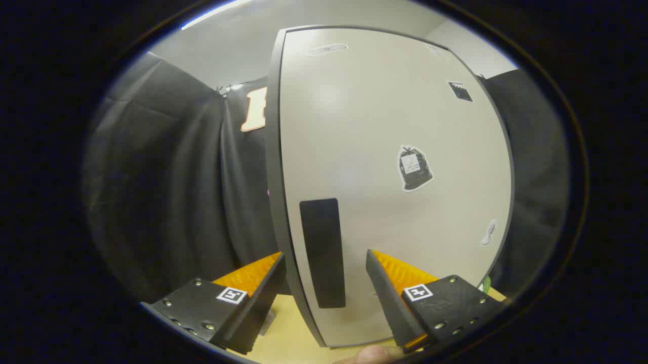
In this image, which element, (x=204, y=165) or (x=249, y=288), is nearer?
(x=249, y=288)

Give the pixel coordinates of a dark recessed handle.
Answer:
[322, 252]

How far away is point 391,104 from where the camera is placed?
0.152 metres

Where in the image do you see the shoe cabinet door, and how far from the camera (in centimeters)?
(385, 166), 15.7 centimeters

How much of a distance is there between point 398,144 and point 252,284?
185 mm

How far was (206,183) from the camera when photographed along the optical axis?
0.656 meters

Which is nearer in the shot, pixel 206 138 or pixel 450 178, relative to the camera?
pixel 450 178

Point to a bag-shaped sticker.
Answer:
[414, 168]

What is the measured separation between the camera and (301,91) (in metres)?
0.154

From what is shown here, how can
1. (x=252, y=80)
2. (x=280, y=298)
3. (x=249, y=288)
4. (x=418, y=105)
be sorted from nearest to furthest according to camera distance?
(x=249, y=288) < (x=418, y=105) < (x=280, y=298) < (x=252, y=80)

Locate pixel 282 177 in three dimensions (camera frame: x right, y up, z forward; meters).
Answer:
(-0.045, 0.012, 0.157)

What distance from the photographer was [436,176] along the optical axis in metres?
0.156

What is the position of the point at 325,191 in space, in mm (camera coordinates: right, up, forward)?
(-3, -4, 160)

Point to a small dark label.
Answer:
[460, 91]

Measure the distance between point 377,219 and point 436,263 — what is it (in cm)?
11.6

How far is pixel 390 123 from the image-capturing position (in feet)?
0.506

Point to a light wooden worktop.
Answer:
(288, 323)

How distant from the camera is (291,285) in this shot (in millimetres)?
166

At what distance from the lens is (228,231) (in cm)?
71.9

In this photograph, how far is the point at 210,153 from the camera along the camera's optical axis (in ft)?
2.243

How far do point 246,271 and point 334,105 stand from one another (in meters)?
0.189

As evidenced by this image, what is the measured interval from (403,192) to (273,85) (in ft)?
0.660
